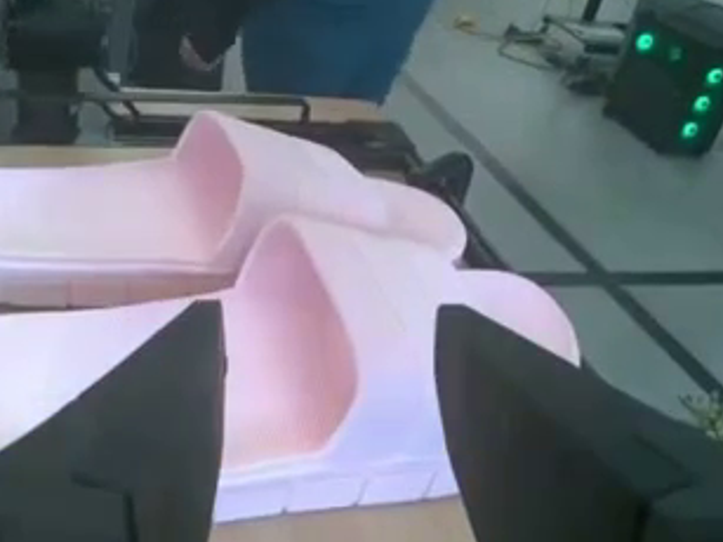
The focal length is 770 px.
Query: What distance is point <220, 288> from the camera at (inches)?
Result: Roughly 12.5 in
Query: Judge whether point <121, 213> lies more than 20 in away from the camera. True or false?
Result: False
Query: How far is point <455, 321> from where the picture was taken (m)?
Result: Roughly 0.106 m
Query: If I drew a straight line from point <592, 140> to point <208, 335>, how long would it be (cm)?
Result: Roughly 363.6 cm
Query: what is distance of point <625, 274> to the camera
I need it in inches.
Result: Roughly 100.8 in
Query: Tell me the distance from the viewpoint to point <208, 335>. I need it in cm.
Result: Roughly 9.8 cm
